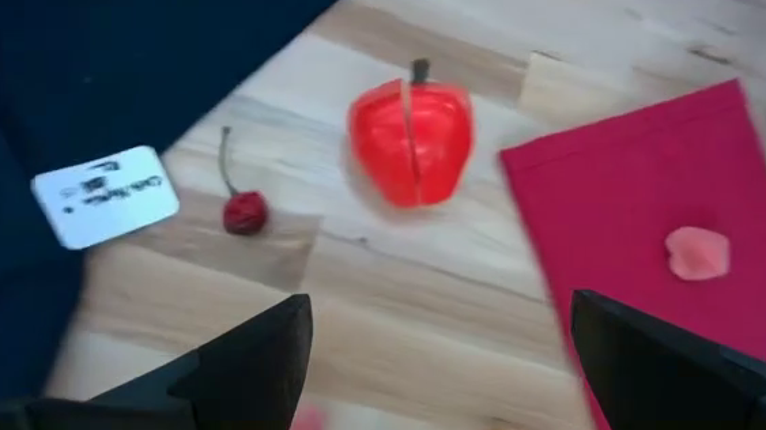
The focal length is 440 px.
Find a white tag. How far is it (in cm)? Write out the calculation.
Position in the image: (105, 196)
Edge pixels: (93, 161), (119, 235)
Apparent size = √((119 - 93)² + (235 - 161)²) = 78 px
True size ≈ 3.6 cm
Depth = focal length · true size / apparent size = 440 · 3.6 / 78 = 20.3 cm
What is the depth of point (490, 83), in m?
0.247
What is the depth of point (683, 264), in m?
0.240
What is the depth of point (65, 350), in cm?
20.1
